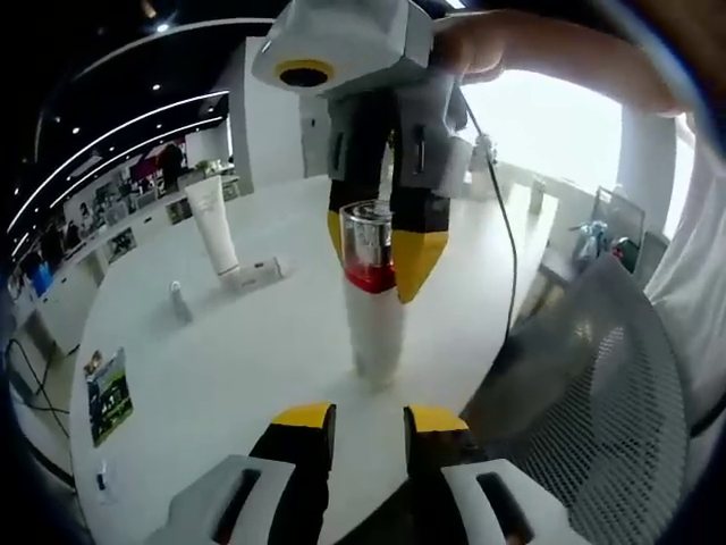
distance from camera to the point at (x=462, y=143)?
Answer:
9.1 cm
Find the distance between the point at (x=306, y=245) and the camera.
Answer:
47.3 cm
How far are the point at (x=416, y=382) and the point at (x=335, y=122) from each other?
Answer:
23.9 cm
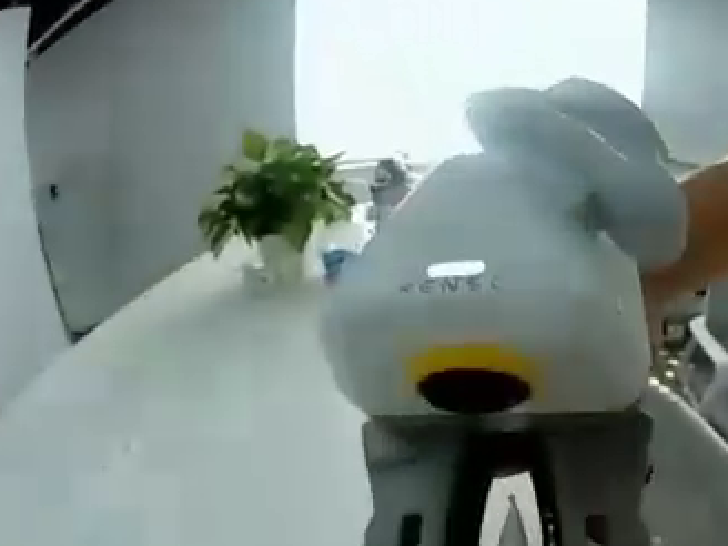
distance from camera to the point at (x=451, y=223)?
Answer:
8.8 cm
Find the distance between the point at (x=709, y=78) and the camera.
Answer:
171.6 cm
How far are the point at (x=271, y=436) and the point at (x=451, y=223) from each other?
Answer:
54.4 cm
